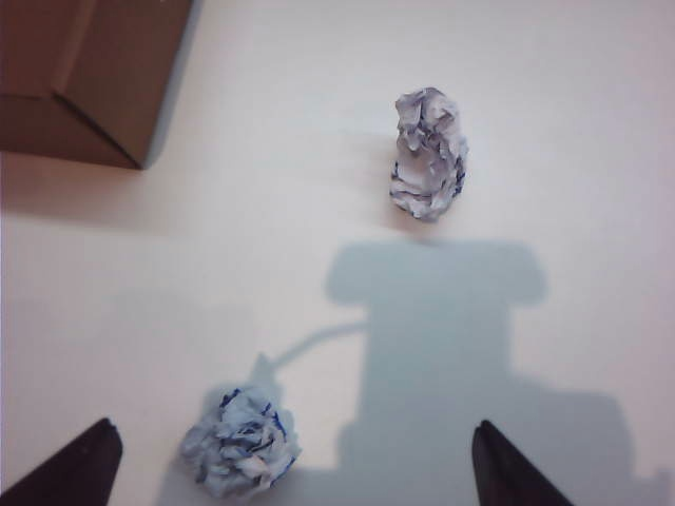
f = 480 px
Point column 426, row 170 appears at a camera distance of 19.7 centimeters.
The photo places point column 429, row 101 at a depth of 18.3 centimeters.
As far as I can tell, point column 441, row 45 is 22.7 centimeters from the camera.
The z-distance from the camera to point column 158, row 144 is 22.3 centimeters.
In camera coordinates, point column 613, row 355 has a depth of 19.1 centimeters.
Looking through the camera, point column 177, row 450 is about 19.2 centimeters away.
